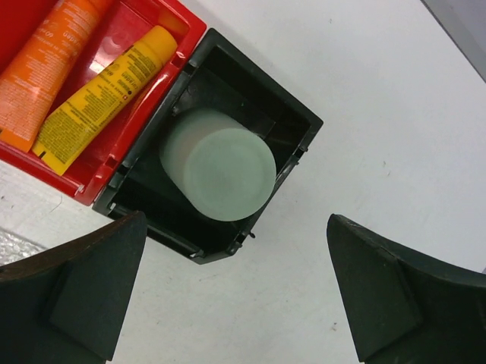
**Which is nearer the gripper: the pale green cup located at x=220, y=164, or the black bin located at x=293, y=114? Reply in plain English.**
The pale green cup is nearer.

